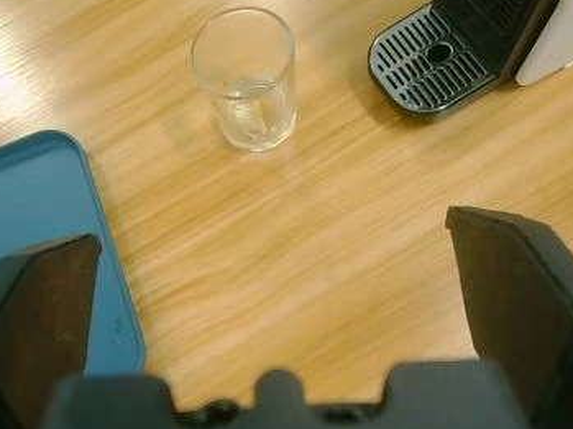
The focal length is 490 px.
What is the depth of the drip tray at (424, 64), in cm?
39.3
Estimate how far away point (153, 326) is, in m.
0.379
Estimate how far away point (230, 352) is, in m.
0.368
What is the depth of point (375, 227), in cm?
37.9
